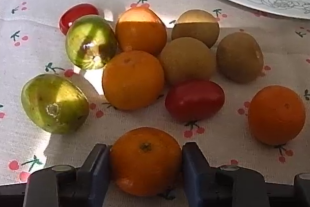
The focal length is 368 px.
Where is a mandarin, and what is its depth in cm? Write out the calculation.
Position in the image: (145, 159)
Edge pixels: (145, 127), (145, 197)
Apparent size = 197 − 127 = 70 px
Actual size ≈ 3.0 cm
Distance = focal length × actual size / apparent size = 368 × 3.0 / 70 = 15.8 cm
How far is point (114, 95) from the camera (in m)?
0.18
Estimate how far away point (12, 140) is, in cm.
17.8
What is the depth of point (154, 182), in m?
0.15
